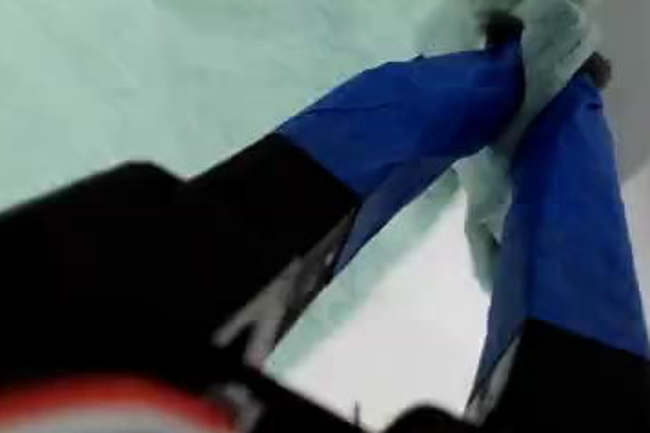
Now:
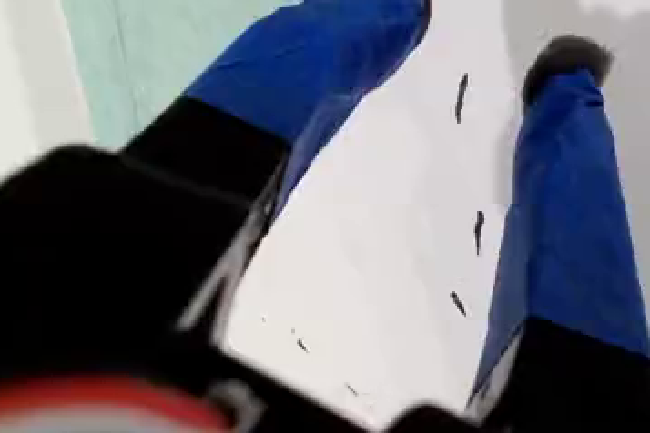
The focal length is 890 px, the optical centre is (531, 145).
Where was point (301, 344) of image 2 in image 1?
out of view
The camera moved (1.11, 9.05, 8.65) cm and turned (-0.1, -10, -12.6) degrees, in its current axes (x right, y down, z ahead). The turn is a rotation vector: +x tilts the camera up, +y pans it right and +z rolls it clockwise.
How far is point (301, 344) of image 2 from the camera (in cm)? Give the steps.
In image 1: out of view, so can't triangulate
Depth by eye ≈ 24.6 cm
